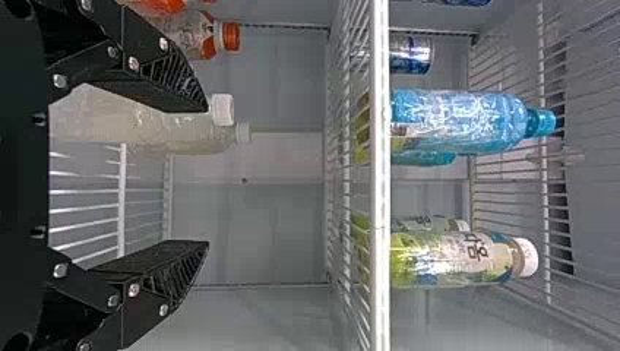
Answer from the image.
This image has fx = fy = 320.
| sensor-to-spot at column 212, row 290 distance | 20.8 inches. |
| extra depth of the spot at column 376, row 108 over the spot at column 87, row 319 | 5.5 inches. |
| which nearer the spot at column 145, row 31 or the spot at column 493, row 122 | The spot at column 145, row 31. |
| camera-to-spot at column 448, row 98 distance | 12.2 inches. |
| the spot at column 218, row 117 depth estimate | 11.7 inches. |
